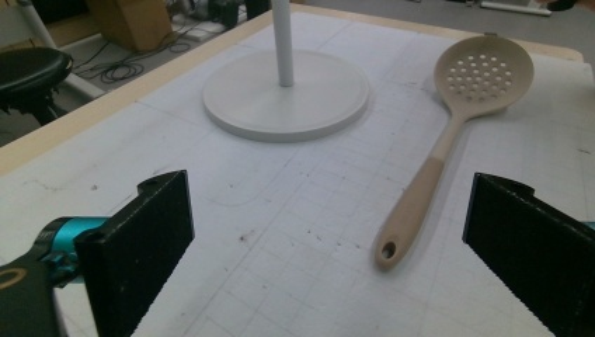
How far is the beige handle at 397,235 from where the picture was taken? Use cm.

22.3 centimetres

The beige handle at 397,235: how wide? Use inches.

0.9 inches

